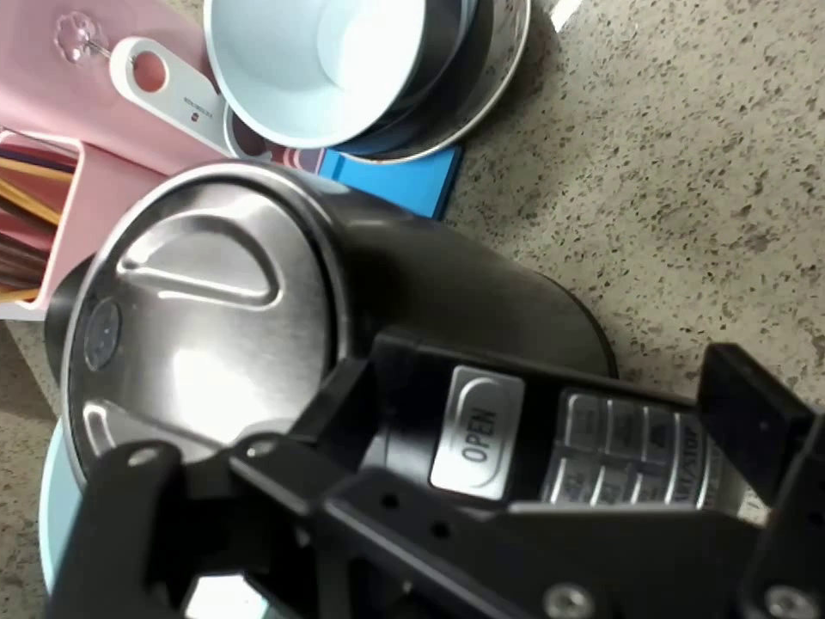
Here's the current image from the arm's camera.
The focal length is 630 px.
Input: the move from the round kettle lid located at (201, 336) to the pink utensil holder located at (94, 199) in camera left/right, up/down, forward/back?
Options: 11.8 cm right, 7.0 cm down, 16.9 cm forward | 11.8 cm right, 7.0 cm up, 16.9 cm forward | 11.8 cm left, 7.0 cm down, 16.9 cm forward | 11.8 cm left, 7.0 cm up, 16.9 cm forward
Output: 11.8 cm left, 7.0 cm up, 16.9 cm forward
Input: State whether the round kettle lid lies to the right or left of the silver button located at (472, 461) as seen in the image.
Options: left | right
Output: left
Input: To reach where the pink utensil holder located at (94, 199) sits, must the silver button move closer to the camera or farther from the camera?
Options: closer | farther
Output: farther
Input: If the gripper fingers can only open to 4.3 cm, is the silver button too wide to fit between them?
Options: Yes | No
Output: No
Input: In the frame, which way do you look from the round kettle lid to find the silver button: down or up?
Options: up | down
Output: down
